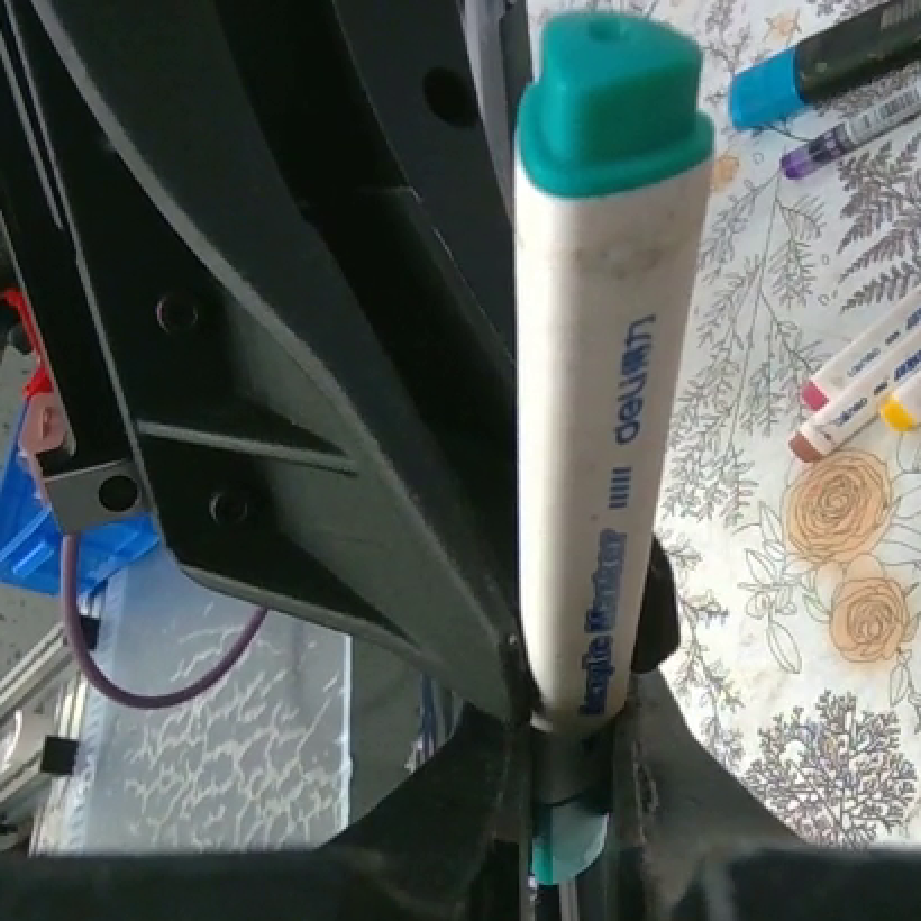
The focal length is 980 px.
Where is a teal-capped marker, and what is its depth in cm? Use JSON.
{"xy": [614, 129], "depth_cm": 5.7}
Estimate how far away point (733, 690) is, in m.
0.32
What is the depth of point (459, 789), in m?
0.09
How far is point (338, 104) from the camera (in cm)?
12.6
